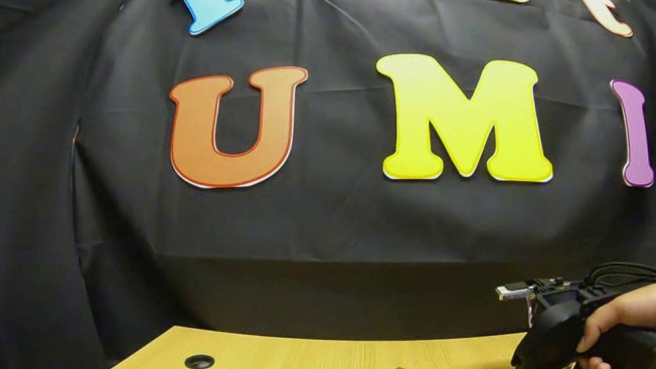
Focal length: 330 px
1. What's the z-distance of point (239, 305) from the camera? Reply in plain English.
Approximately 553 millimetres.
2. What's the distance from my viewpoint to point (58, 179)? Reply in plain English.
The camera is 533 millimetres from point (58, 179).
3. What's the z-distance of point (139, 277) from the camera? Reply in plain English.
577 millimetres or so.
